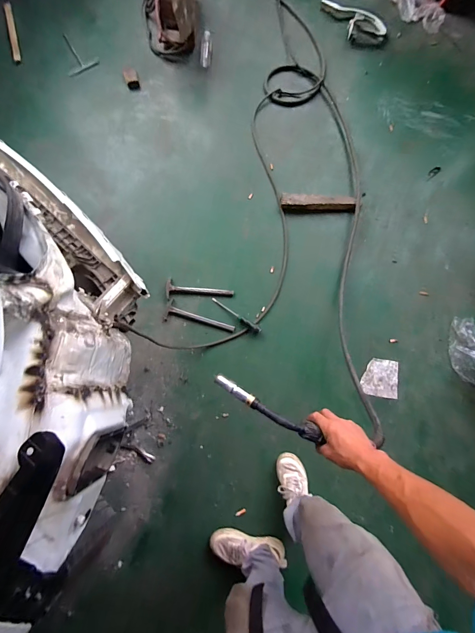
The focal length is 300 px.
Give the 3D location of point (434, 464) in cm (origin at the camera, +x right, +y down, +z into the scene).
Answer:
(76.3, 57.2, 117.3)

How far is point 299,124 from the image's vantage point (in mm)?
1620

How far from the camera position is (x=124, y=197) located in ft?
5.06

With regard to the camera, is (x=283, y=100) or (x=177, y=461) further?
(x=283, y=100)

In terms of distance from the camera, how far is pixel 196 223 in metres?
1.44

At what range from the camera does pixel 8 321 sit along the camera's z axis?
45.0 cm

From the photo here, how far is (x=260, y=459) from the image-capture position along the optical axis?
1.24 m

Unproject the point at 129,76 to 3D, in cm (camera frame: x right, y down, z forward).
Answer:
(-60.7, -134.8, 169.1)

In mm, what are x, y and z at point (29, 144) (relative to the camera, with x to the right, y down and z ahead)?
(-1140, -944, 1651)

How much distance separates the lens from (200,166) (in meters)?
1.59

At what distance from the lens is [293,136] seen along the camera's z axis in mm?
1606

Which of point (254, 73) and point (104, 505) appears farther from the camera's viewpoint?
point (254, 73)

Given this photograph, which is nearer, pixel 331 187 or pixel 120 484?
pixel 120 484

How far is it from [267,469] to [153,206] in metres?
1.32

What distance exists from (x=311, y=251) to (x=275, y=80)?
1.08 m

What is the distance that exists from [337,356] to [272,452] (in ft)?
1.57

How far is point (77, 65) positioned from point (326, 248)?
1.82m

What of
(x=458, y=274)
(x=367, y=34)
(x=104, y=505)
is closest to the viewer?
(x=104, y=505)

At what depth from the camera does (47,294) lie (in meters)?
0.55

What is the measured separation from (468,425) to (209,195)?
5.068ft

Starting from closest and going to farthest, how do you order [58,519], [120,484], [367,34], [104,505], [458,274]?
1. [58,519]
2. [104,505]
3. [120,484]
4. [458,274]
5. [367,34]

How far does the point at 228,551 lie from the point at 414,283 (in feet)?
4.46

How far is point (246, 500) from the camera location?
121.1 cm
